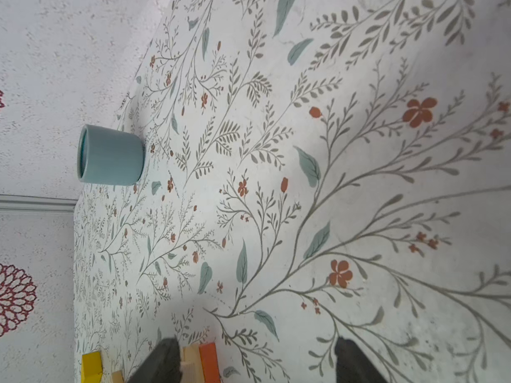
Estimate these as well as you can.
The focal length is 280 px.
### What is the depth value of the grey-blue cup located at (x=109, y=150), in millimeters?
377

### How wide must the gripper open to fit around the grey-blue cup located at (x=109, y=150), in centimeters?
7.4

